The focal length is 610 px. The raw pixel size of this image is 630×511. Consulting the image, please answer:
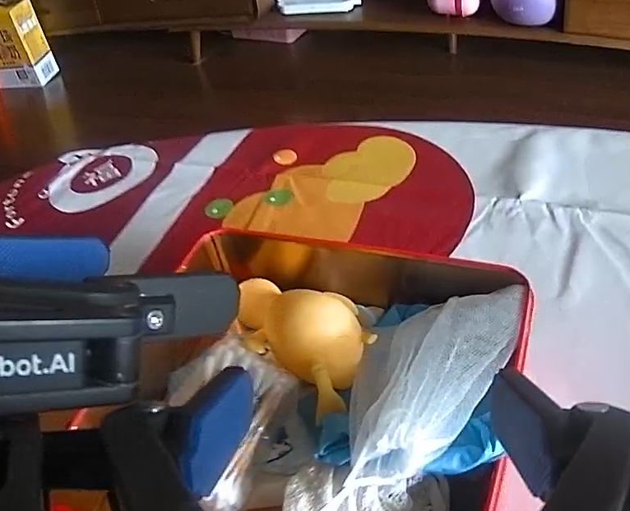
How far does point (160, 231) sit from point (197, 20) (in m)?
1.481

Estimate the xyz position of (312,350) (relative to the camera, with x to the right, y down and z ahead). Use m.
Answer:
(-0.001, 0.044, 0.281)

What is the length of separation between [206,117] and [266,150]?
3.799 ft

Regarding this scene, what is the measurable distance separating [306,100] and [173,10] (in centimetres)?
55.4

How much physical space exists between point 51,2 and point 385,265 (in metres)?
2.023

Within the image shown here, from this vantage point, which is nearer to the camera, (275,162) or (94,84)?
(275,162)

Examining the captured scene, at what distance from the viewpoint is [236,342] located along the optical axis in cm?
30.0

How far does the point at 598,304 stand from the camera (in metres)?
0.342

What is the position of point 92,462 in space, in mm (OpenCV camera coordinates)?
(-35, 32, 87)

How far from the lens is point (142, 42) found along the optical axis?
6.848 feet

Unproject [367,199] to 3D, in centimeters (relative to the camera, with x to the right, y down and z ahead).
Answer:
(3.8, -4.2, 45.1)

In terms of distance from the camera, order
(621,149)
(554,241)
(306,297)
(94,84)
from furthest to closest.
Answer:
1. (94,84)
2. (621,149)
3. (554,241)
4. (306,297)

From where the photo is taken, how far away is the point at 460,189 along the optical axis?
44.5 cm

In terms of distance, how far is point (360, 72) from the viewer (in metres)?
1.667

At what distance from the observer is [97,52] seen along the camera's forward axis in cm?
210.2

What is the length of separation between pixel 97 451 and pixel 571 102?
61.42 inches

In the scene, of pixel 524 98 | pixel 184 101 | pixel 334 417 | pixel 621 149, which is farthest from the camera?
pixel 184 101

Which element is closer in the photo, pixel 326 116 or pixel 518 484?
pixel 518 484

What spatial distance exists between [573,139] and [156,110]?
1.425 metres

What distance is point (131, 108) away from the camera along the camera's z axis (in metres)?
1.732

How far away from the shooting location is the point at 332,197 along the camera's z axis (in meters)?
0.459

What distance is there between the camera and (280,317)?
297 mm

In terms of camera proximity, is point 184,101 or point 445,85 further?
point 184,101
